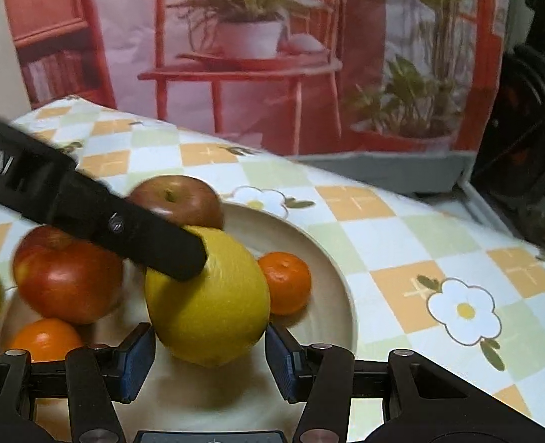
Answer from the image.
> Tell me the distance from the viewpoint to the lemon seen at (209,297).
approx. 12.4 cm
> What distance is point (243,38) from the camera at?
approx. 73.8 cm
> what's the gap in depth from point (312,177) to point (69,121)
approx. 11.5 cm
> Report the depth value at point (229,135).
approx. 87.3 cm
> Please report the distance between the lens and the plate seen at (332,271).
approx. 20.5 cm
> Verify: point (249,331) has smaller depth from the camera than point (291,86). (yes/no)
yes
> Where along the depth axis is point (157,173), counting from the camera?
approx. 33.8 cm
